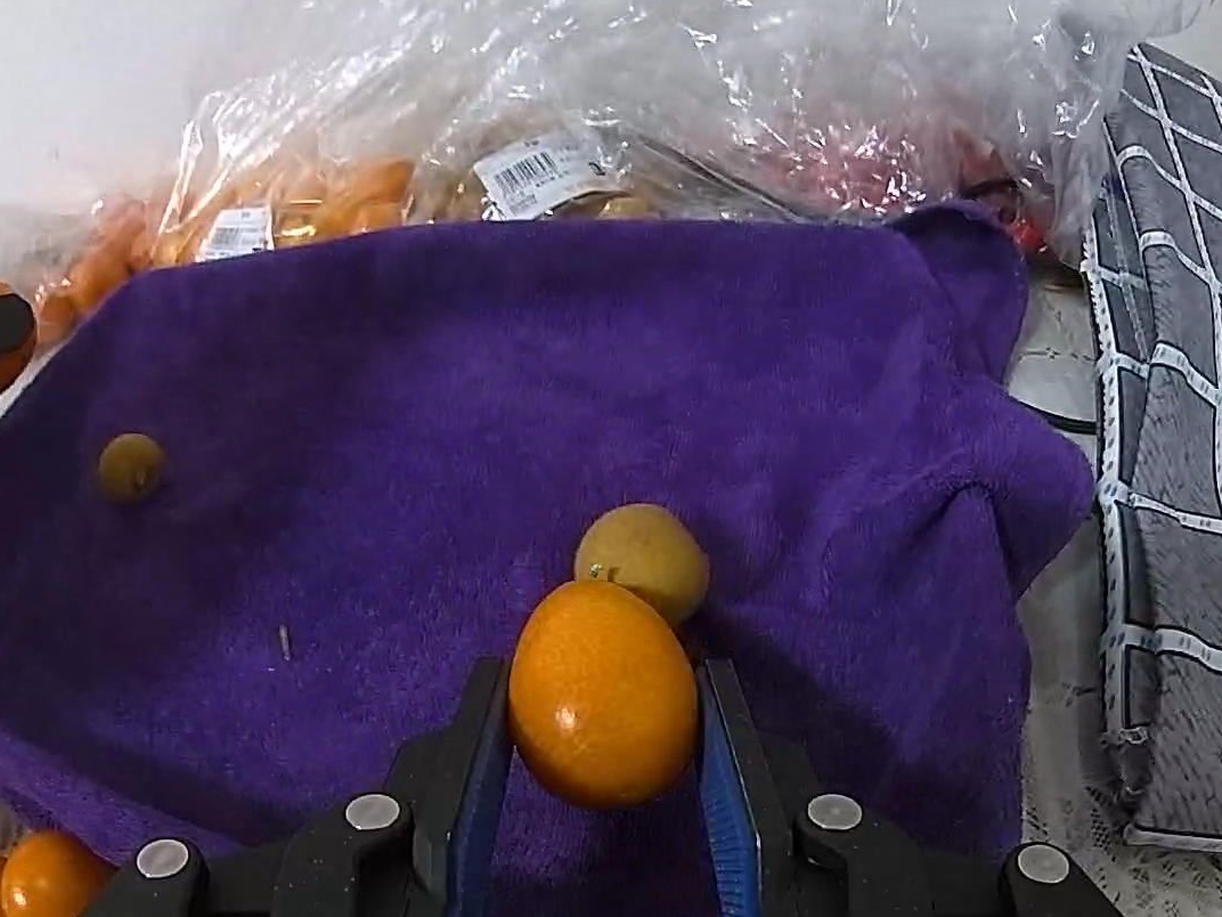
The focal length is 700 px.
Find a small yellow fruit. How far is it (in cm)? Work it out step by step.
Pixel: (643, 550)
Edge pixels: (588, 530), (707, 583)
Span in the image = sqrt((707 - 588)**2 + (583 - 530)**2) = 130 px
Real span ~ 2.6 cm
Depth = focal length * real span / span in the image = 700 * 2.6 / 130 = 14.0 cm
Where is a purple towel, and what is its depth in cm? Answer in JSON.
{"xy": [396, 427], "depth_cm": 20.8}
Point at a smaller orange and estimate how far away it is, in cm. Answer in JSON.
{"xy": [54, 874], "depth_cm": 9.6}
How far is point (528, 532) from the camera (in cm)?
17.2
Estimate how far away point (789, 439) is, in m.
0.178
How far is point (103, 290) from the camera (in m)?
0.318
